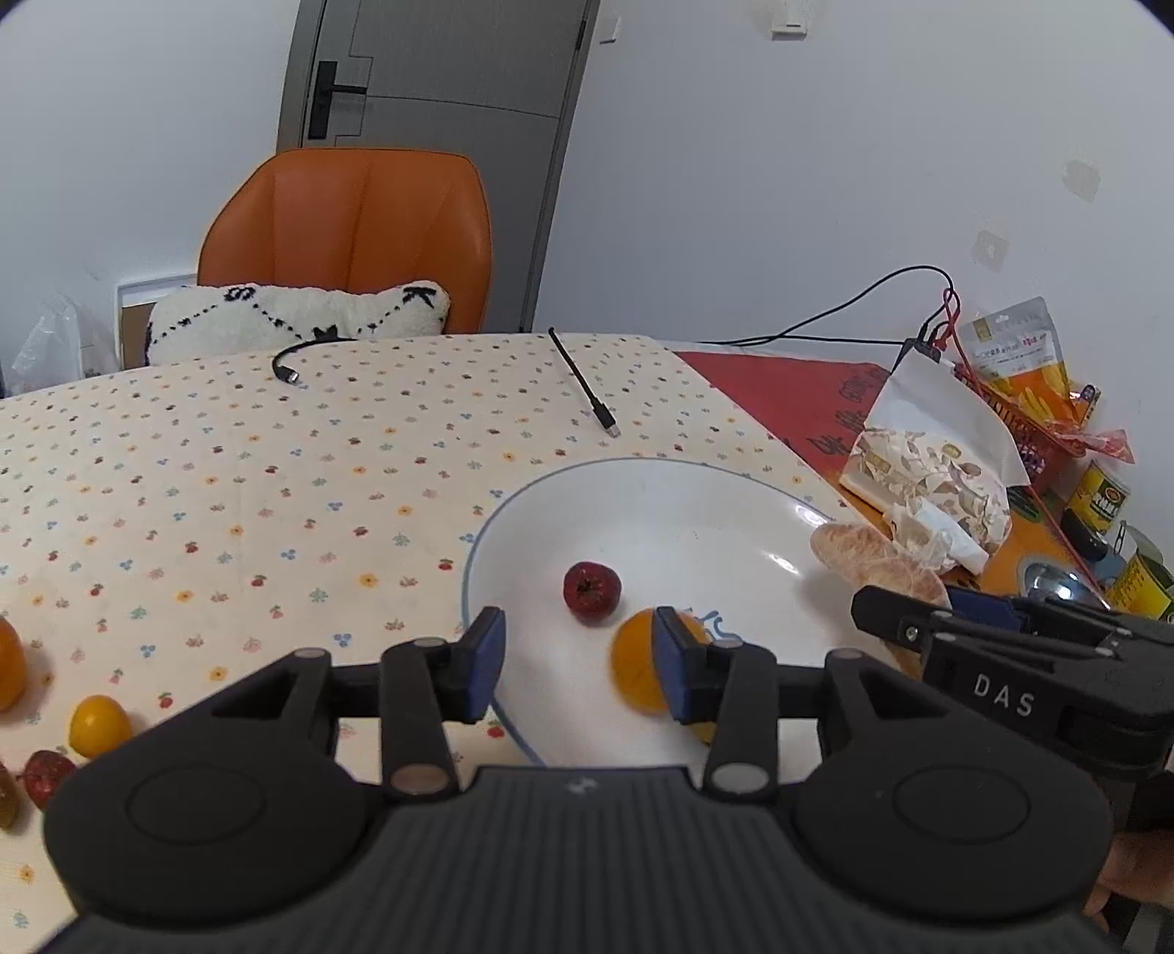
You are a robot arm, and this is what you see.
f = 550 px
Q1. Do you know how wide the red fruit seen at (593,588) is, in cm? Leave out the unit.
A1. 2.5

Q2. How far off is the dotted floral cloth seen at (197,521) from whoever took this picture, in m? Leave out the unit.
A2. 0.230

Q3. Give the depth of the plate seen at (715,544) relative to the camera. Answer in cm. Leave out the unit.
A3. 27.7

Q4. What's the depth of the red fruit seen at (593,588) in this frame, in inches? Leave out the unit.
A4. 8.6

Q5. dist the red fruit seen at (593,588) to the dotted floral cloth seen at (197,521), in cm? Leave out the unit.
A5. 20.3

